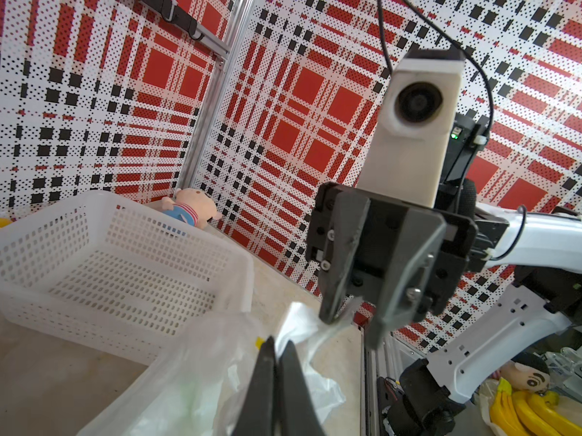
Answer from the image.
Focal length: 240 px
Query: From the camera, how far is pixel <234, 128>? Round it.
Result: 76 centimetres
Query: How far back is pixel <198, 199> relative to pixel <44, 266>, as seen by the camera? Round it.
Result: 32 centimetres
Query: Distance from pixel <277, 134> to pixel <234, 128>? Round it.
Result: 14 centimetres
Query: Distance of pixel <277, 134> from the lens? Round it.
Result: 73 centimetres
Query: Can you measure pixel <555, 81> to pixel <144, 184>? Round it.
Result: 102 centimetres
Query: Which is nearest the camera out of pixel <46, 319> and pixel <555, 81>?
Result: pixel <46, 319>
